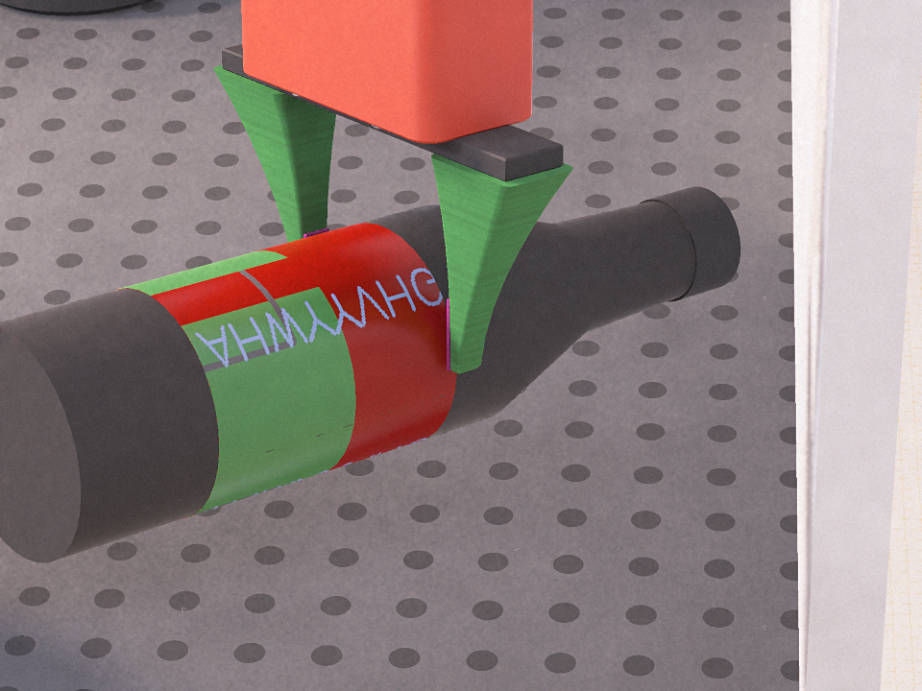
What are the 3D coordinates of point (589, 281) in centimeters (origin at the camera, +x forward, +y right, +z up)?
(85.5, 3.5, 1.7)

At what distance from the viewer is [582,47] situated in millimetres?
1218

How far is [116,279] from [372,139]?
0.125 meters

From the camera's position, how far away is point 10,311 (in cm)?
107.9

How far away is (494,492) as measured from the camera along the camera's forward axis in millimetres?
988

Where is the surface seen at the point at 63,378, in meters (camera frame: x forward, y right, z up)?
(0.748, -0.094, -0.008)

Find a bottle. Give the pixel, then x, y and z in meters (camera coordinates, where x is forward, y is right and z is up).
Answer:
[303, 361], at (0.784, -0.039, -0.004)

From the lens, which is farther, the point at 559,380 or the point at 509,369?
the point at 559,380

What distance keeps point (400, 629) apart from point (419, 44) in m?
0.233

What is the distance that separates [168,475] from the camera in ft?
2.506

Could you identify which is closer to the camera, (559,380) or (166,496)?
(166,496)

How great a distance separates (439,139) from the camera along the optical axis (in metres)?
0.773

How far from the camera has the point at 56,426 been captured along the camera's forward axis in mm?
749

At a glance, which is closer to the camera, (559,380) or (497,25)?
(497,25)

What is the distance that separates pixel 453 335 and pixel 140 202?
1.153 feet

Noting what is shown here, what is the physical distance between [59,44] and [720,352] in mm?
327

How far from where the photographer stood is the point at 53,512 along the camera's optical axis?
29.95 inches

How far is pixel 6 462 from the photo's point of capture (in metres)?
0.774
